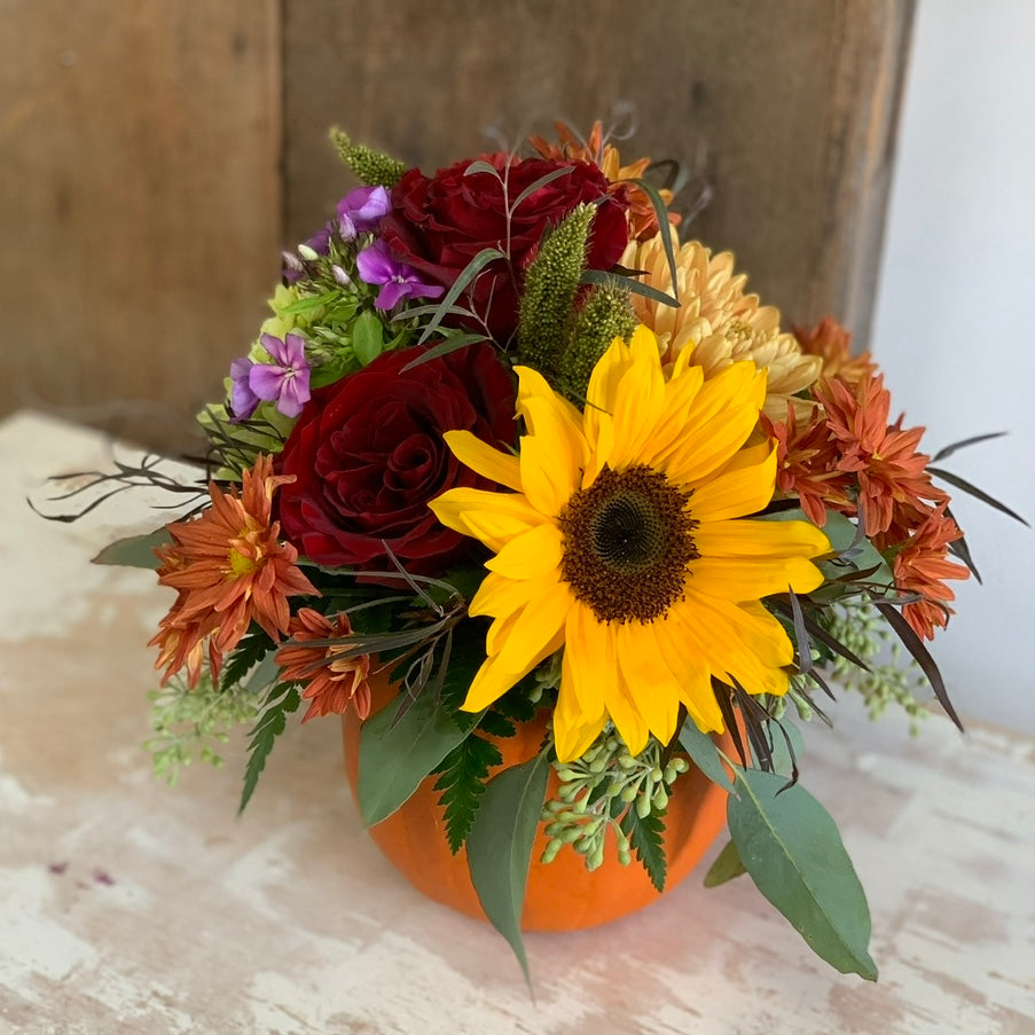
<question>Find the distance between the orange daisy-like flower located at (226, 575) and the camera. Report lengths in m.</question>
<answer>About 0.503 metres.</answer>
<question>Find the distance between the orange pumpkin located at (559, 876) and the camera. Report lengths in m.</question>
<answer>About 0.575 metres.</answer>
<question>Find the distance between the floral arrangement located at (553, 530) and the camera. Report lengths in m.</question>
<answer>About 0.496 metres.</answer>
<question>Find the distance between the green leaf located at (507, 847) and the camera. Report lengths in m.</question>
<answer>About 0.531 metres.</answer>
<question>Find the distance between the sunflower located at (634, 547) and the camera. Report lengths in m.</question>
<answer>About 0.506 metres.</answer>
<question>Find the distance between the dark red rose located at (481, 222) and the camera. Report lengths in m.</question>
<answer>About 0.533 metres.</answer>
